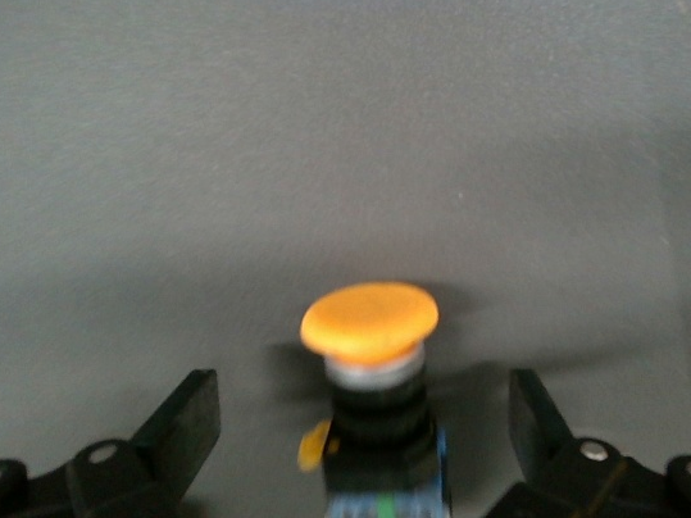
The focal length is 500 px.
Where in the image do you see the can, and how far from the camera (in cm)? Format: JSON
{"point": null, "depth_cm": null}
